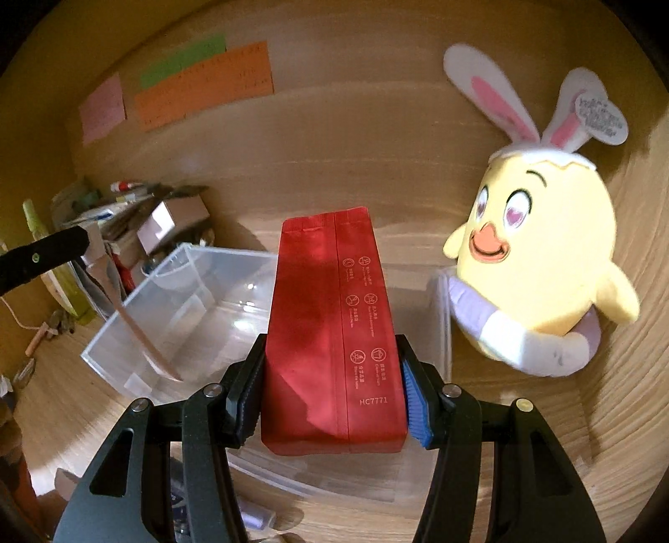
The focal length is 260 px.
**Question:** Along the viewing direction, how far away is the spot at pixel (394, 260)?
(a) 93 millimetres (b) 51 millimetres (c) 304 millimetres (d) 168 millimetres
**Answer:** (c) 304 millimetres

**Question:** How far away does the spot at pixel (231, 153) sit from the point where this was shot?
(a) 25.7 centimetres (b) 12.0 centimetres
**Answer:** (a) 25.7 centimetres

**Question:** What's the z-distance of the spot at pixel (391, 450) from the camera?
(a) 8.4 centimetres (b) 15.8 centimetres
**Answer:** (a) 8.4 centimetres

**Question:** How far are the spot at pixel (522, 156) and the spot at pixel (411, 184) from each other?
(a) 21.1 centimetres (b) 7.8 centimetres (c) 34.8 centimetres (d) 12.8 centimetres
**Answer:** (d) 12.8 centimetres

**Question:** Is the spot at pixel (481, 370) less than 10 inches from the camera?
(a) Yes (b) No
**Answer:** (a) Yes

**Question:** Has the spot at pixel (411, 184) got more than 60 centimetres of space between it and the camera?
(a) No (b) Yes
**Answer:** (a) No

